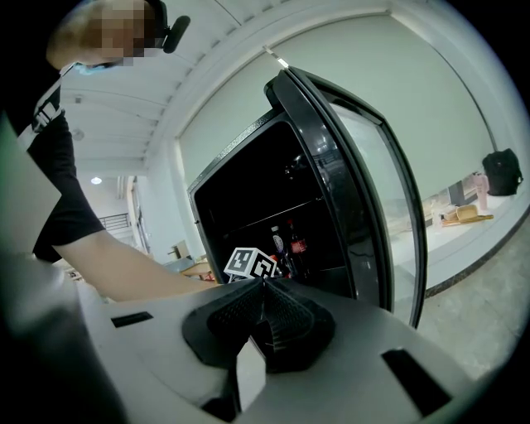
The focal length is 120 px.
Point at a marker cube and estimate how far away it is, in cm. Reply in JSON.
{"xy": [250, 266], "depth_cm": 23.5}
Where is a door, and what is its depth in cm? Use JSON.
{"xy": [377, 199], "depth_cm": 9.2}
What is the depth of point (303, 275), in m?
0.47
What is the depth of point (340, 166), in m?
0.10
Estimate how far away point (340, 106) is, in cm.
15.9
